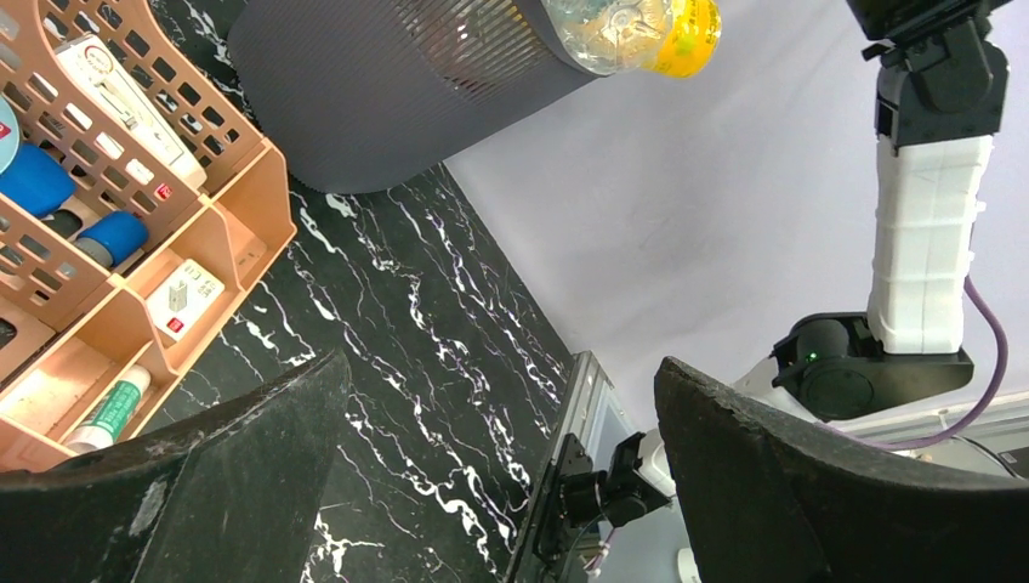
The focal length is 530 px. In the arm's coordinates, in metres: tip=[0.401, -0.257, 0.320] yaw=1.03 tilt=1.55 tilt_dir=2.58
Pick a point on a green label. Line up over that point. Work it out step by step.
Green label: pixel (108, 418)
Going straight down, the gripper lands at: (71, 526)
Offset right in the picture ≈ -0.024 m (measured parallel to the ground, though from here the point appears right of the landing spot)
Offset up in the picture ≈ 0.038 m
Picture right, in the arm's axes = (cos(yaw), sin(yaw)) = (cos(1.03), sin(1.03)) = (0.515, 0.857)
Picture up, in the arm's axes = (-sin(yaw), cos(yaw)) = (-0.857, 0.515)
Move = offset right × picture right + offset up × picture up = -0.024 × (0.515, 0.857) + 0.038 × (-0.857, 0.515) = (-0.045, -0.001) m
New position = tip + move = (0.401, -0.257) + (-0.045, -0.001) = (0.356, -0.258) m
Distance to move = √((-0.045)² + (-0.001)²) = 0.045 m
Lined up before moving (within 0.02 m)? 0.045 ≥ 0.02, so no
